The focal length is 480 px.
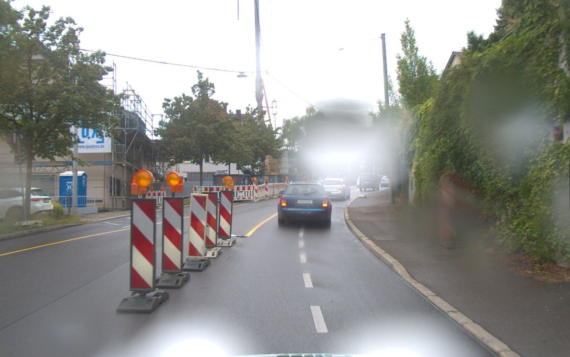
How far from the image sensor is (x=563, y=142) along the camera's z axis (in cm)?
744

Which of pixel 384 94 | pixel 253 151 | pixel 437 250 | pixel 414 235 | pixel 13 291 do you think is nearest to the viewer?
pixel 13 291

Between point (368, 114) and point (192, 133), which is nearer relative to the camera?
point (368, 114)

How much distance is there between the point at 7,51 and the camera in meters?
10.9

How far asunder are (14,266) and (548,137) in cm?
933

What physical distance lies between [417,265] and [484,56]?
4575 millimetres

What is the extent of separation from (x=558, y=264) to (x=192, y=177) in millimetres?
46222

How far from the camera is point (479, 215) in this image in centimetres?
998

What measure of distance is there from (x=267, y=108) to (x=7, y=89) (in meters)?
35.6

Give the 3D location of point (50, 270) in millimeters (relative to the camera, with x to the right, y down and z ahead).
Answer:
(-4080, 1542, 8167)

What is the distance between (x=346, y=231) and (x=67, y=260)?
788 cm

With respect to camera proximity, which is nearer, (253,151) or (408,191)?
(408,191)

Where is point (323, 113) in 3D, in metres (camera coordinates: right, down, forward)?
(5.37, -9.41, 76.68)

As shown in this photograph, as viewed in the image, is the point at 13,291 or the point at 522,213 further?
the point at 522,213

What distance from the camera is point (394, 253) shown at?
9.50 metres

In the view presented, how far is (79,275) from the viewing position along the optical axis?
7.68 m

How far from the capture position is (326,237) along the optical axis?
12.6m

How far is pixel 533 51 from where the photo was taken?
804cm

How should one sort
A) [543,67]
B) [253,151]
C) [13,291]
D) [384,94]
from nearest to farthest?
[13,291]
[543,67]
[384,94]
[253,151]

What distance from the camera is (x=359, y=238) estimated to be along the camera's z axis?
12.6 m

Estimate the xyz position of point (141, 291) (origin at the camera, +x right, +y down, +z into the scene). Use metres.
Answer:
(-1.75, 1.31, 5.69)

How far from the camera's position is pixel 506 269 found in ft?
25.0

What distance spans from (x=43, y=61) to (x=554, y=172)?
15052 millimetres
